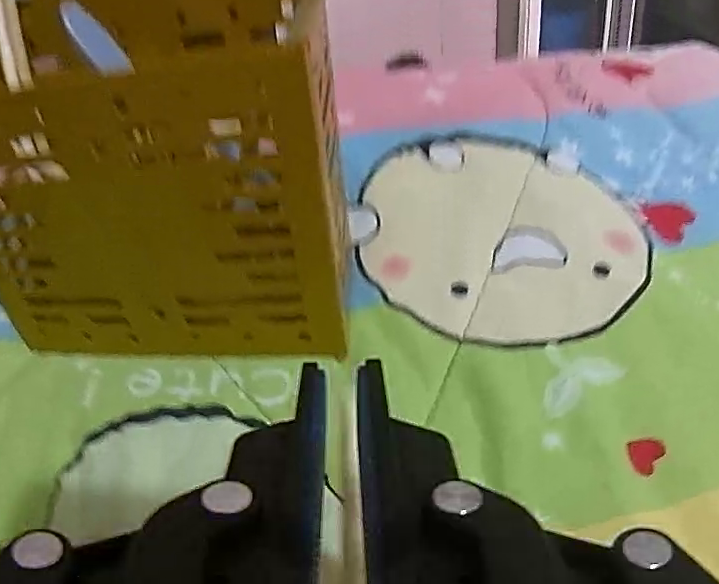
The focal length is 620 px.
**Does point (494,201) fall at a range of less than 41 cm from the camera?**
yes

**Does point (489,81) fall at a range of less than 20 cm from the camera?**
no

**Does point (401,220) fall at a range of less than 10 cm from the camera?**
no

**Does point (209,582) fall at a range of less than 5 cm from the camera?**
no

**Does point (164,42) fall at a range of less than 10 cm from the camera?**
no

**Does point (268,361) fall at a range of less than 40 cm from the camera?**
yes

